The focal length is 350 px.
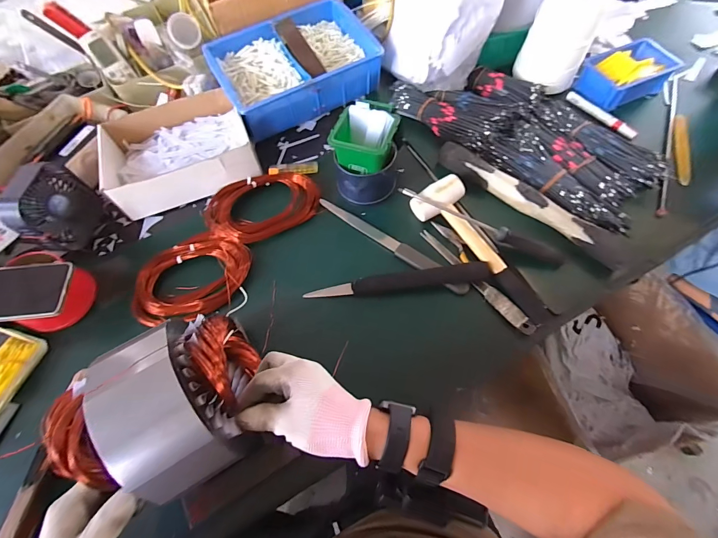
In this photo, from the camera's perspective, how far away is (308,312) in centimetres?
51.9

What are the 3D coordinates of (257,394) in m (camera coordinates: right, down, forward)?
(-0.100, 0.124, 0.349)

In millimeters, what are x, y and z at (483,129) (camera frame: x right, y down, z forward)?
(214, -240, 606)

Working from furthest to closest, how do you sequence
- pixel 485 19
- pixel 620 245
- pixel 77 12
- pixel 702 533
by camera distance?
pixel 702 533 → pixel 77 12 → pixel 485 19 → pixel 620 245

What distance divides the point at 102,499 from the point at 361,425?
0.763 feet

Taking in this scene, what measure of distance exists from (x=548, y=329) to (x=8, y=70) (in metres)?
1.217

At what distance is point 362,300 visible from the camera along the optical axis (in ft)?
1.700

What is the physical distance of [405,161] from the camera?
25.04 inches

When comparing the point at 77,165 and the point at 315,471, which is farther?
the point at 77,165

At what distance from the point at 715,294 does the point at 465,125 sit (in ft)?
2.282

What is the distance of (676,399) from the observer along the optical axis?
0.845m

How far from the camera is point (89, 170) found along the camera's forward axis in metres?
0.625

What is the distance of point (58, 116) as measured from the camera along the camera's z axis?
0.700 meters

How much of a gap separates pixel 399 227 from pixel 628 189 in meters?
0.357

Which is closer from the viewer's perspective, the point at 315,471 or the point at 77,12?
the point at 315,471

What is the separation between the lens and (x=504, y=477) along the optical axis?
313mm

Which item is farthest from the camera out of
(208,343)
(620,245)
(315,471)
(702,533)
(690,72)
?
(702,533)

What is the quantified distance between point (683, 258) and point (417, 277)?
0.714m

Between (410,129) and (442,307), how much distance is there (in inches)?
13.71

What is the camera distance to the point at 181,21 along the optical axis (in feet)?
2.113

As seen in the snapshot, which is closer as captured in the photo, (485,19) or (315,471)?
(315,471)

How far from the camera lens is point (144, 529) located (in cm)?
39.2

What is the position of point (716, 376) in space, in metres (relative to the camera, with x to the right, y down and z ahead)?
(0.753, 0.226, 0.742)
